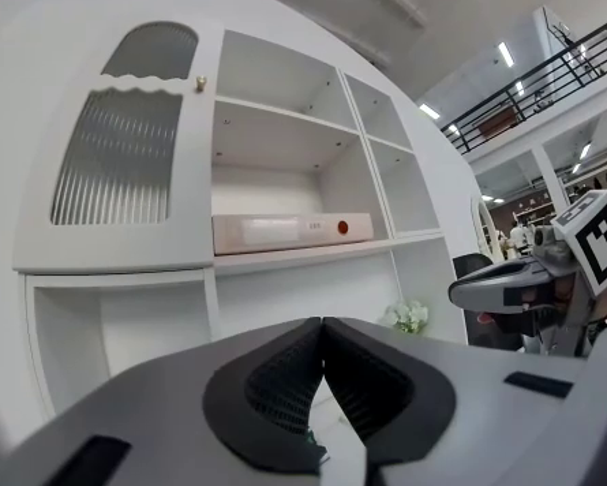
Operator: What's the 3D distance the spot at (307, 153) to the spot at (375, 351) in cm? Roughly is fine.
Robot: 57
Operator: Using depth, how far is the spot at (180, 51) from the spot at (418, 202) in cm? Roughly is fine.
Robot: 81
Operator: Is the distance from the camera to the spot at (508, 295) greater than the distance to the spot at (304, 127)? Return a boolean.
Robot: False
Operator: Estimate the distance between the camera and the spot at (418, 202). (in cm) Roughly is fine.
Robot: 65
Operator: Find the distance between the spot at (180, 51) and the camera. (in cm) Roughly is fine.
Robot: 30
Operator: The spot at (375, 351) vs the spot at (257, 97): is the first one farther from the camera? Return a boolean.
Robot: False
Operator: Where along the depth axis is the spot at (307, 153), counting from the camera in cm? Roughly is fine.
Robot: 56
